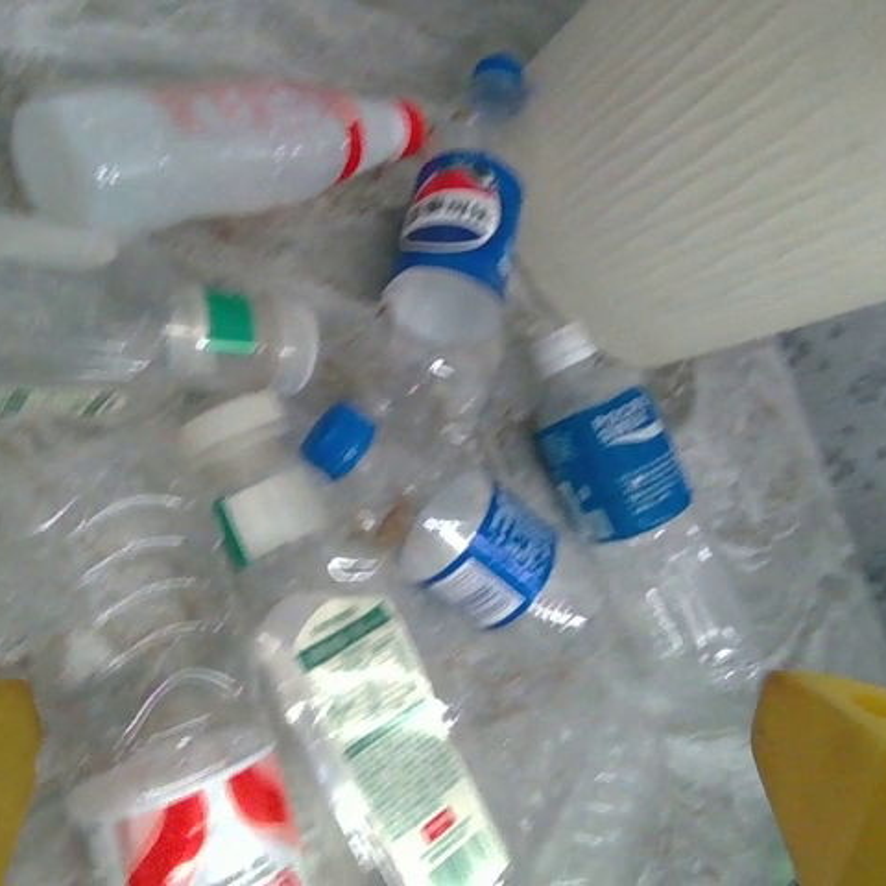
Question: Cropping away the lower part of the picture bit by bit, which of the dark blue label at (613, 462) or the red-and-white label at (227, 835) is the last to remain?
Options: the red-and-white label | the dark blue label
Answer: the dark blue label

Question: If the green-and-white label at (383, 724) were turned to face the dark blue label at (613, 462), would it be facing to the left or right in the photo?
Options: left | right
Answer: right

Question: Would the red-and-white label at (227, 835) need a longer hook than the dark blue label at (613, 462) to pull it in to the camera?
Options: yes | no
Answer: no

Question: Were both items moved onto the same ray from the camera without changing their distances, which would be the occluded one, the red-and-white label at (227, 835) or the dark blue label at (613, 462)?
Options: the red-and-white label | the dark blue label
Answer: the dark blue label

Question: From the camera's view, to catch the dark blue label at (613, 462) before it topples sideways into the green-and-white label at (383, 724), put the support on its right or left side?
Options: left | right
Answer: left

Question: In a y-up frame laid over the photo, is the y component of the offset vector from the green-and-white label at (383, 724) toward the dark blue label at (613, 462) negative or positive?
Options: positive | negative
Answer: positive

